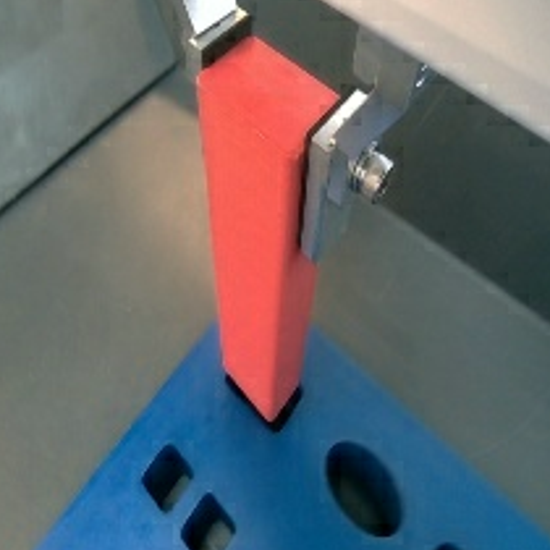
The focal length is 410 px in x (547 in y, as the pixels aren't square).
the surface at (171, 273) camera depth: 34.8 cm
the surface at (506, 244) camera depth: 32.0 cm
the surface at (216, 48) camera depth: 12.4 cm
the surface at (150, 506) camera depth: 21.8 cm
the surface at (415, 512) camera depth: 21.9 cm
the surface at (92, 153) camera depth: 41.6 cm
